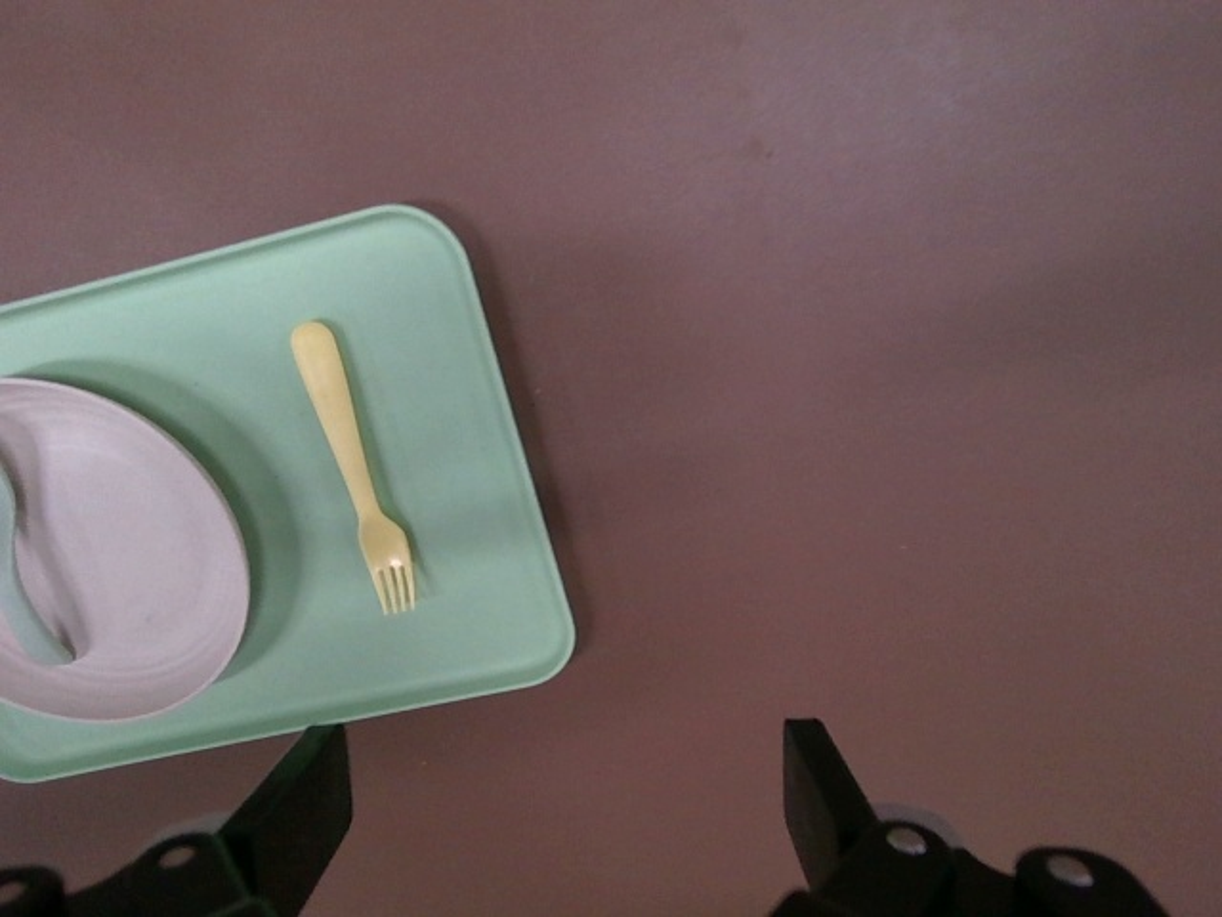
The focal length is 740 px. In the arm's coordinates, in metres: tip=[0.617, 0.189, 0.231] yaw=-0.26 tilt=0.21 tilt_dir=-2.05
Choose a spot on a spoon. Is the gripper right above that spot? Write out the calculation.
Spoon: at (35, 639)
Spot straight below the gripper: (610, 434)
Offset right in the picture: about -0.320 m
Offset up in the picture: about -0.111 m
Picture right, in the arm's axes = (cos(yaw), sin(yaw)) = (cos(-0.26), sin(-0.26)) = (0.966, -0.257)
Picture up, in the arm's axes = (-sin(yaw), cos(yaw)) = (0.257, 0.966)
Move = offset right * picture right + offset up * picture up = -0.320 * (0.966, -0.257) + (-0.111) * (0.257, 0.966) = (-0.338, -0.025) m
New position = tip + move = (0.617, 0.189) + (-0.338, -0.025) = (0.279, 0.164) m
Distance to move = sqrt((-0.338)^2 + (-0.025)^2) = 0.339 m
Lined up (within 0.02 m)? 0.339 >= 0.02, so no
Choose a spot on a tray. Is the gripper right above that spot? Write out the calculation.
Tray: at (180, 339)
Spot straight below the gripper: (610, 434)
Offset right in the picture: about -0.214 m
Offset up in the picture: about 0.053 m
Picture right, in the arm's axes = (cos(yaw), sin(yaw)) = (cos(-0.26), sin(-0.26)) = (0.966, -0.257)
Picture up, in the arm's axes = (-sin(yaw), cos(yaw)) = (0.257, 0.966)
Move = offset right * picture right + offset up * picture up = -0.214 * (0.966, -0.257) + 0.053 * (0.257, 0.966) = (-0.193, 0.106) m
New position = tip + move = (0.617, 0.189) + (-0.193, 0.106) = (0.424, 0.295) m
Distance to move = sqrt((-0.193)^2 + 0.106^2) = 0.220 m
Lined up (within 0.02 m)? 0.220 >= 0.02, so no
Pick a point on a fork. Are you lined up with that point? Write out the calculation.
Fork: at (316, 352)
Spot straight below the gripper: (610, 434)
Offset right in the picture: about -0.145 m
Offset up in the picture: about 0.045 m
Picture right, in the arm's axes = (cos(yaw), sin(yaw)) = (cos(-0.26), sin(-0.26)) = (0.966, -0.257)
Picture up, in the arm's axes = (-sin(yaw), cos(yaw)) = (0.257, 0.966)
Move = offset right * picture right + offset up * picture up = -0.145 * (0.966, -0.257) + 0.045 * (0.257, 0.966) = (-0.129, 0.081) m
New position = tip + move = (0.617, 0.189) + (-0.129, 0.081) = (0.488, 0.270) m
Distance to move = sqrt((-0.129)^2 + 0.081^2) = 0.152 m
Lined up (within 0.02 m)? 0.152 >= 0.02, so no
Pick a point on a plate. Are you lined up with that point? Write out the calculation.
Plate: at (128, 539)
Spot straight below the gripper: (610, 434)
Offset right in the picture: about -0.263 m
Offset up in the picture: about -0.055 m
Picture right, in the arm's axes = (cos(yaw), sin(yaw)) = (cos(-0.26), sin(-0.26)) = (0.966, -0.257)
Picture up, in the arm's axes = (-sin(yaw), cos(yaw)) = (0.257, 0.966)
Move = offset right * picture right + offset up * picture up = -0.263 * (0.966, -0.257) + (-0.055) * (0.257, 0.966) = (-0.268, 0.014) m
New position = tip + move = (0.617, 0.189) + (-0.268, 0.014) = (0.349, 0.203) m
Distance to move = sqrt((-0.268)^2 + 0.014^2) = 0.268 m
Lined up (within 0.02 m)? 0.268 >= 0.02, so no
